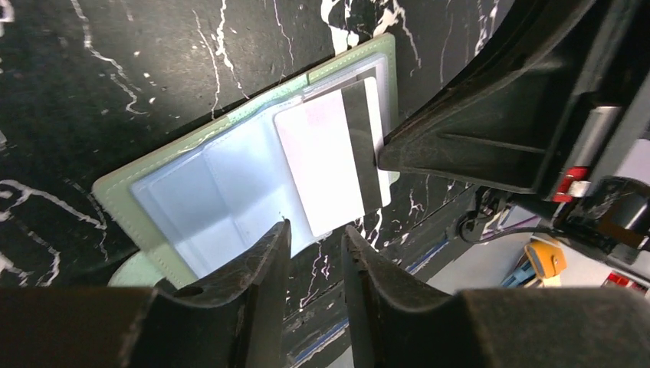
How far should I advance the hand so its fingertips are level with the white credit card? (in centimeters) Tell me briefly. Still 4.8 centimetres.
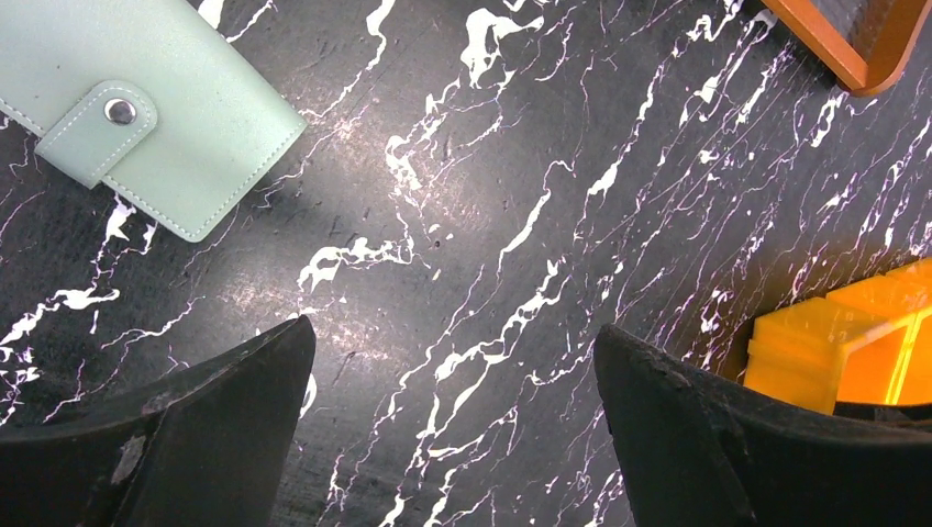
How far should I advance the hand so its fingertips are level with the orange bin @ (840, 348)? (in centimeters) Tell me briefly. Still 11.4 centimetres.
